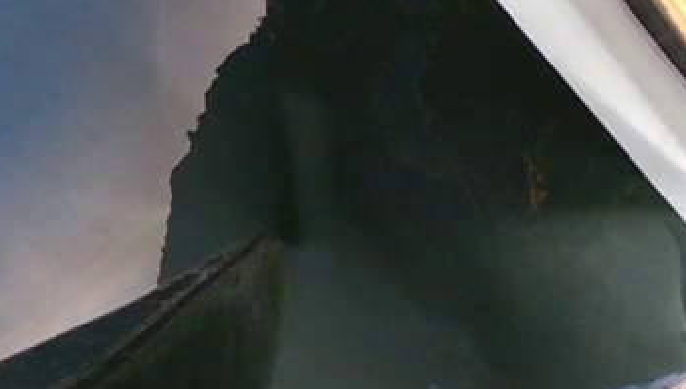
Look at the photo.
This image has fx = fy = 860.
**Question:** Work out how far pixel column 151, row 161 is from the camera's viewpoint.
(A) 1.8 inches
(B) 3.3 inches
(C) 6.3 inches
**Answer:** (C)

**Question:** Camera-to-pixel column 230, row 145 range?
(A) 6.2 inches
(B) 3.6 inches
**Answer:** (A)

**Question:** Is pixel column 228, row 12 at less than 10 inches from the camera?
(A) No
(B) Yes
**Answer:** (B)

**Question:** Quick one: depth of pixel column 298, row 183?
(A) 6.3 inches
(B) 3.3 inches
(C) 22.0 inches
(D) 11.7 inches
**Answer:** (A)

**Question:** Depth reading at pixel column 445, row 185?
(A) 6.2 inches
(B) 11.6 inches
**Answer:** (A)

